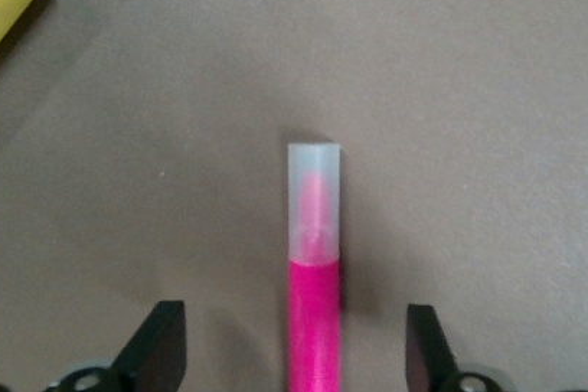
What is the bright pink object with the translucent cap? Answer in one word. Marker
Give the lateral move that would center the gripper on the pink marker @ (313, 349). 0.2 inches to the right.
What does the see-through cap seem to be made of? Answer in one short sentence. It seems to be made of translucent plastic.
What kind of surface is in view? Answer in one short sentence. It is a plain, flat, grayish-brown surface.
